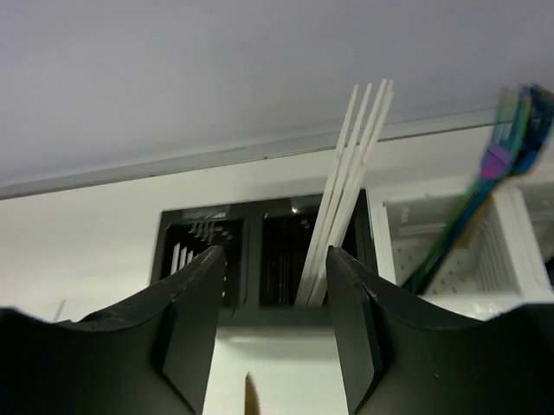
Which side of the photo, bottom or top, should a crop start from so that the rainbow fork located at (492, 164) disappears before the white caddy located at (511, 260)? top
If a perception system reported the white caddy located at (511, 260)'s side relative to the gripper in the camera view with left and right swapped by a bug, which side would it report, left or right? left
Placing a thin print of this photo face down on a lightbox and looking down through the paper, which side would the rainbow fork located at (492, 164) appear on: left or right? left
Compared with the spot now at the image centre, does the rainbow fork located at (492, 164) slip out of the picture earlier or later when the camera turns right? later
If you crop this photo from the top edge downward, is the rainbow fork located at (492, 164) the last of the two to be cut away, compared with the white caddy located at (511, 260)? no
